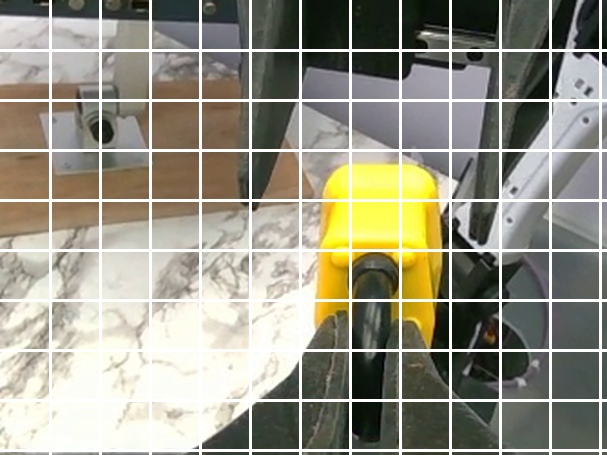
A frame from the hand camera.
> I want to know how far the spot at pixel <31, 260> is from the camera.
Roughly 713 mm.
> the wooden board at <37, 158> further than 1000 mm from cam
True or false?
False.
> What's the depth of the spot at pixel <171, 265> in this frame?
Roughly 742 mm.
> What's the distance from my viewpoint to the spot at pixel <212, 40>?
Roughly 1003 mm.
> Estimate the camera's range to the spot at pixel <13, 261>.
Roughly 708 mm.
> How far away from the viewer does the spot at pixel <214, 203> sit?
Roughly 803 mm.
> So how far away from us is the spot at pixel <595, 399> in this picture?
Roughly 728 mm.
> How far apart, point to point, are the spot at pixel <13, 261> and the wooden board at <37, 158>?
Roughly 133 mm.
